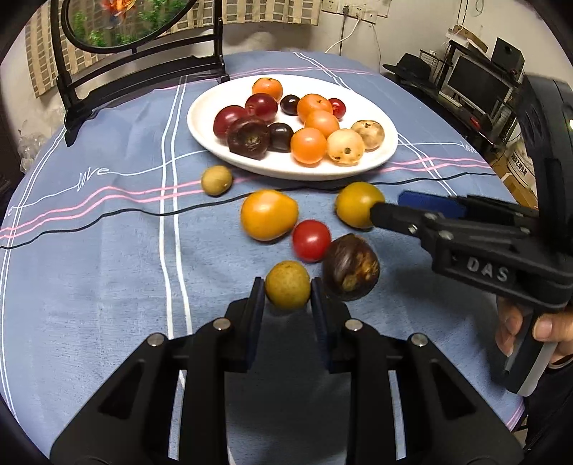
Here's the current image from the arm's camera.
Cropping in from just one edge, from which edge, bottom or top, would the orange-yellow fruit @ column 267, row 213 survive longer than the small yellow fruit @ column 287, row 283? bottom
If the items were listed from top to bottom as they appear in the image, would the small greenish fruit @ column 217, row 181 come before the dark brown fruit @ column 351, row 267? yes
